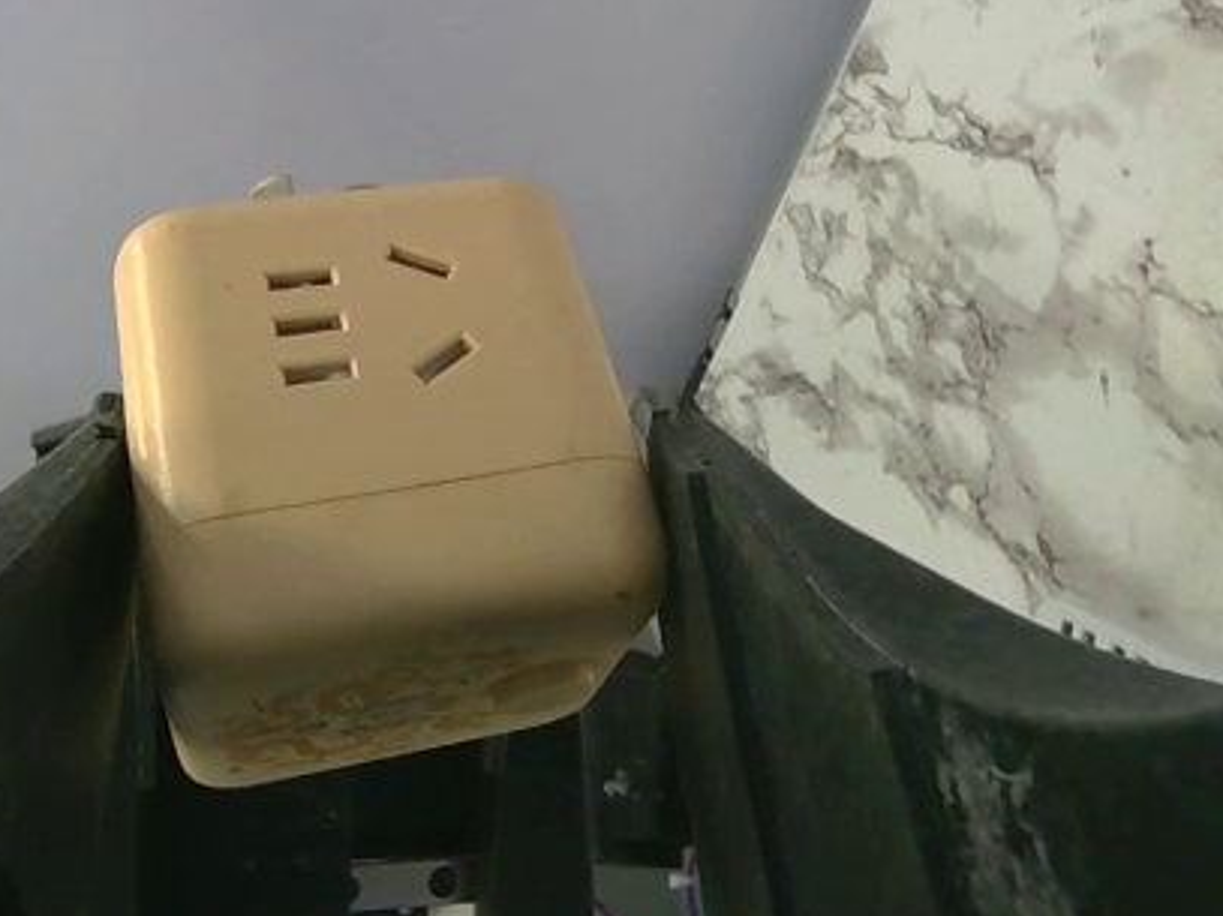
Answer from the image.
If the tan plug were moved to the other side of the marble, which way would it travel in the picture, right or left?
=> right
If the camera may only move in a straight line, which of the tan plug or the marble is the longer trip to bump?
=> the marble
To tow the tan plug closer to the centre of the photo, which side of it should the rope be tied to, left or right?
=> right
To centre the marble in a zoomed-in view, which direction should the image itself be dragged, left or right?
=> left
